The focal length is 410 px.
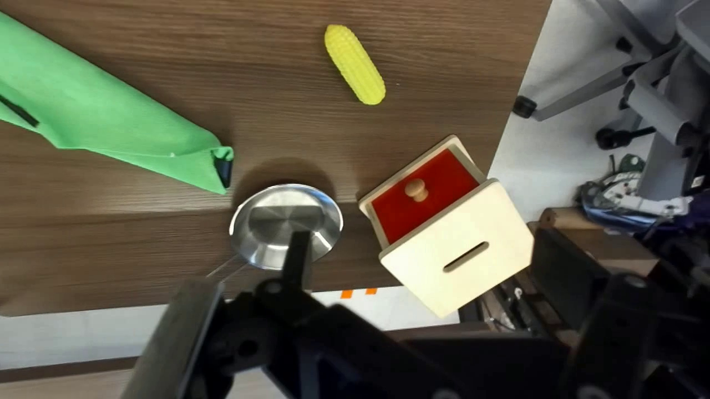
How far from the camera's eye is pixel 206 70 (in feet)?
1.338

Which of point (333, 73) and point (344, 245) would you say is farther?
point (344, 245)

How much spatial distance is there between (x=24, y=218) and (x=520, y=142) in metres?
1.490

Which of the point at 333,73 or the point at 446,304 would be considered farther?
the point at 446,304

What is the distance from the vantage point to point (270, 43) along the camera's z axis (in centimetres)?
40.4

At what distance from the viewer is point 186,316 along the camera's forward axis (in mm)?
101

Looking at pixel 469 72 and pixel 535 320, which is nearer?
pixel 469 72

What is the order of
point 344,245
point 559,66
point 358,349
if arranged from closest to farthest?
point 358,349 → point 344,245 → point 559,66

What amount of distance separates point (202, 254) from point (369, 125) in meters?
0.276

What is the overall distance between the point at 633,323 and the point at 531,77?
1476mm

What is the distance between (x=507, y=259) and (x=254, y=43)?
0.387 metres

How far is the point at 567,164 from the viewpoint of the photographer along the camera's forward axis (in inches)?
64.99

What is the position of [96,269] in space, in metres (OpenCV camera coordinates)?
(-0.335, 0.088, 0.526)

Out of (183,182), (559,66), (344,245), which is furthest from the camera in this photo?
(559,66)

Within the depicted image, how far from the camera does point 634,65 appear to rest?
112.5 centimetres

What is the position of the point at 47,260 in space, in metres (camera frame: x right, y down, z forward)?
(-0.383, 0.074, 0.505)

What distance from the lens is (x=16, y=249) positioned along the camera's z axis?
488mm

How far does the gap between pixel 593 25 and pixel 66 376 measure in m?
2.376

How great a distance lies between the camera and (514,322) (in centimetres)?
150.7

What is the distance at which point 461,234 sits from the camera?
473 millimetres

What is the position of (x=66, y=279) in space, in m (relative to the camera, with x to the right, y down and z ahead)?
(-0.374, 0.102, 0.527)

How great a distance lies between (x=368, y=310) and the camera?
1936 millimetres

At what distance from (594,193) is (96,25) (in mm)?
1838
